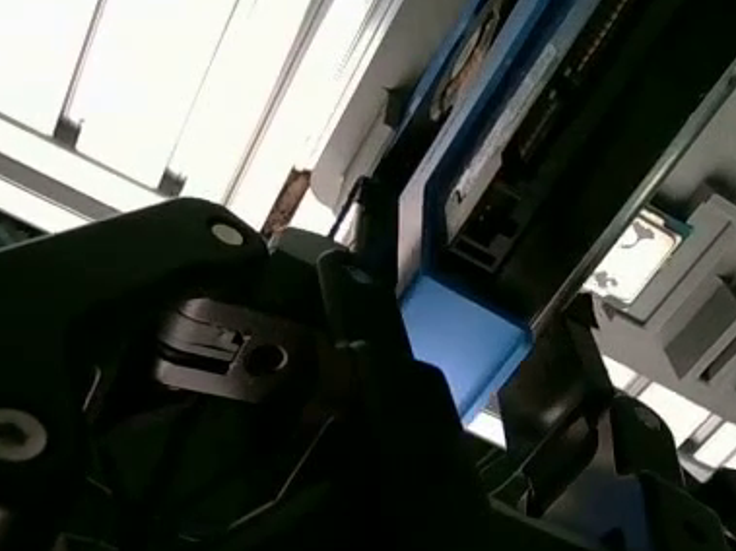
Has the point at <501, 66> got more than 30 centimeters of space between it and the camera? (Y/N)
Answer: N
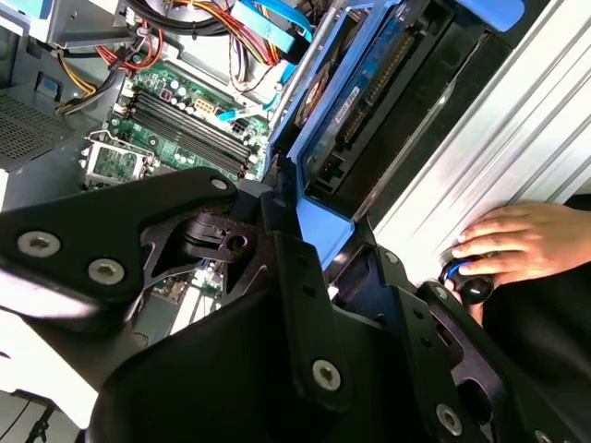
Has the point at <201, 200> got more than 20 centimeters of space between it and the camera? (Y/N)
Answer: N
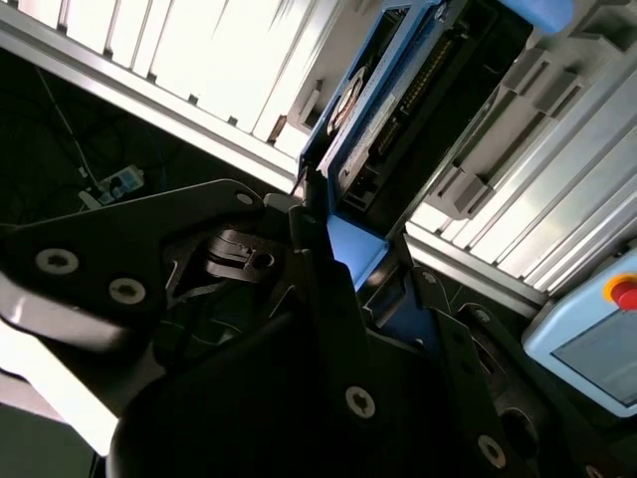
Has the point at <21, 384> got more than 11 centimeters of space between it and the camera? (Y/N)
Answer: N
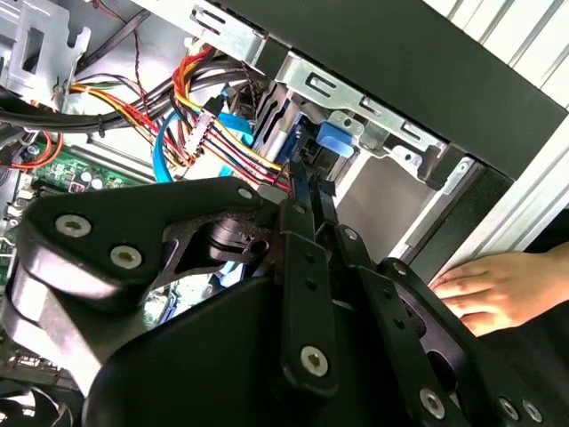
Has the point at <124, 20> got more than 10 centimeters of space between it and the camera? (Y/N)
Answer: Y
